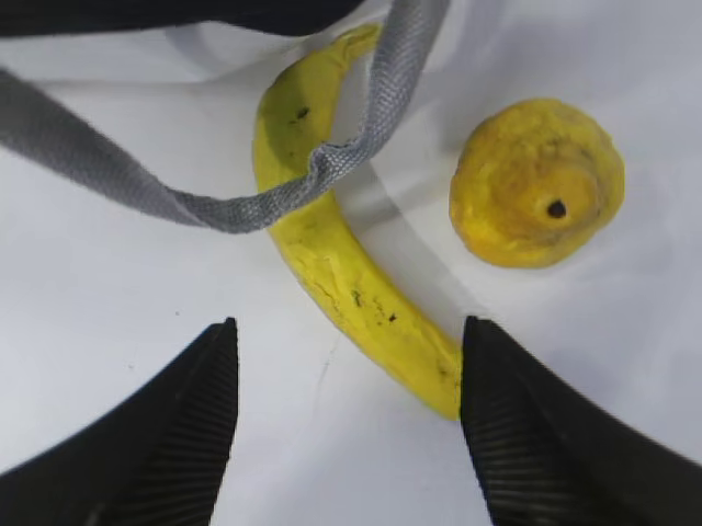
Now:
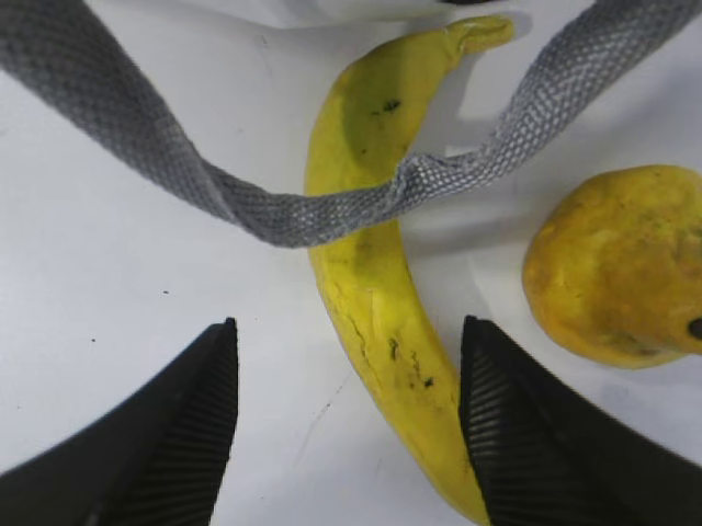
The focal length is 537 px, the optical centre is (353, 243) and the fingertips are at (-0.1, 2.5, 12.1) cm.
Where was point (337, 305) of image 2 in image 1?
[305, 276]
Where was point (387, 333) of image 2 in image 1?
[349, 287]
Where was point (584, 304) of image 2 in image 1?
[489, 223]
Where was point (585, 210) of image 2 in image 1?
[474, 152]
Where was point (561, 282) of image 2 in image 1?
[470, 212]
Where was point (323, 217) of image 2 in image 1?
[264, 207]
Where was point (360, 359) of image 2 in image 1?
[335, 314]
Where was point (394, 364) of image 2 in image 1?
[361, 310]
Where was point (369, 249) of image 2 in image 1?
[315, 226]
